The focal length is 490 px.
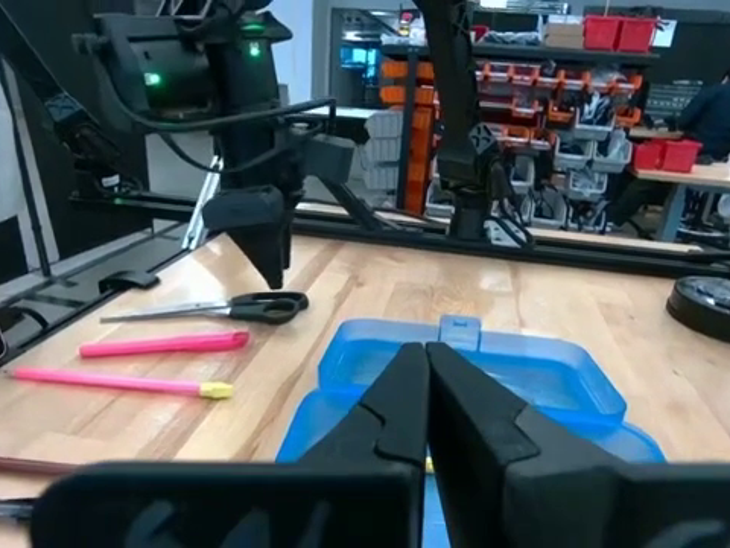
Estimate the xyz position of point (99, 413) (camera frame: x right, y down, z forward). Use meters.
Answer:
(-0.183, 0.096, 0.341)

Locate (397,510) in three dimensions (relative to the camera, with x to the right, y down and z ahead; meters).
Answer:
(0.002, 0.017, 0.036)

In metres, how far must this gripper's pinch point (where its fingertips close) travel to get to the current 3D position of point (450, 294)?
0.454

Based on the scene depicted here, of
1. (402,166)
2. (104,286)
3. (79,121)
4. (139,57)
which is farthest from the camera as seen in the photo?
(402,166)

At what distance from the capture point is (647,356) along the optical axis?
44.5 cm

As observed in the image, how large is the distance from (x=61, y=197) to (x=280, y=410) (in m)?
2.603

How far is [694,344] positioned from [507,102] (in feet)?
6.056

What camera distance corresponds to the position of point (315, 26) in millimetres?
4160

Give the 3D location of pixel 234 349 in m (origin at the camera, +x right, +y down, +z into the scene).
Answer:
(-0.112, 0.065, 0.429)

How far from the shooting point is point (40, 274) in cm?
237.7

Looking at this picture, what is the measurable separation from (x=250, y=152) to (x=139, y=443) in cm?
22.4

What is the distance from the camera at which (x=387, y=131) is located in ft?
8.202

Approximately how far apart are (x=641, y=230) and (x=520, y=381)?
6.930 feet

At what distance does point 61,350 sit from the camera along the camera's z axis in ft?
1.347

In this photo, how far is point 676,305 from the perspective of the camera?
52.4 cm

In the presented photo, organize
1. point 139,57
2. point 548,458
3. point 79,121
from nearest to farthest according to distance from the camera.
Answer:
point 548,458 < point 139,57 < point 79,121

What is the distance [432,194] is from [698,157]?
116.9cm

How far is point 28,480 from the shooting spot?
0.284 meters

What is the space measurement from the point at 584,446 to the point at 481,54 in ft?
7.538

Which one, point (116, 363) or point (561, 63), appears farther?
point (561, 63)

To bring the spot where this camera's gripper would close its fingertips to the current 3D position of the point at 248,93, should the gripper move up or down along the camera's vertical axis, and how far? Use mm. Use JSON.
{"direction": "up", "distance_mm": 156}

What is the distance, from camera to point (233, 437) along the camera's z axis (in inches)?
12.83

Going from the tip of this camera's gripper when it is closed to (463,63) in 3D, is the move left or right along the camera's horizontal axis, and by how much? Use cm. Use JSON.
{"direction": "right", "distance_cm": 10.2}

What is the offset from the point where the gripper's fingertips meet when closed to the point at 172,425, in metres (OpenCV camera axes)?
(-0.142, 0.083, 0.225)

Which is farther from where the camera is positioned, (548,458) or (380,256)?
(380,256)

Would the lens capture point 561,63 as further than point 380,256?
Yes

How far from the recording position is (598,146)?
1.999 meters
